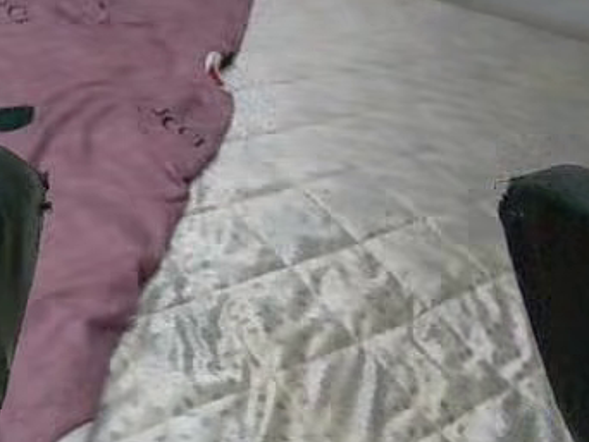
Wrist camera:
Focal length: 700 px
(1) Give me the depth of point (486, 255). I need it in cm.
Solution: 78
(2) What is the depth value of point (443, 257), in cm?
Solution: 76
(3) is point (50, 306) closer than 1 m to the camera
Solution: Yep.
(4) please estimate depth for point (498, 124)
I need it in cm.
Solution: 102
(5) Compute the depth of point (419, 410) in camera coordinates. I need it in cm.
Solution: 60
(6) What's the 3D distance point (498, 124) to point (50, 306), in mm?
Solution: 714
